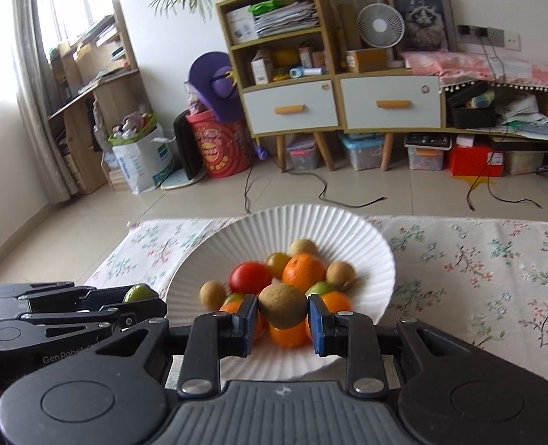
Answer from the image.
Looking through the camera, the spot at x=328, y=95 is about 96.6 cm away.
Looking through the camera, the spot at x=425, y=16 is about 82.9 cm away.
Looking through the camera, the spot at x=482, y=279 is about 22.6 cm away.
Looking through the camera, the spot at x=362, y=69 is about 86.9 cm away.
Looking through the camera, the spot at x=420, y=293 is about 24.0 cm away.
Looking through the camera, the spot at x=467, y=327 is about 19.4 cm away.
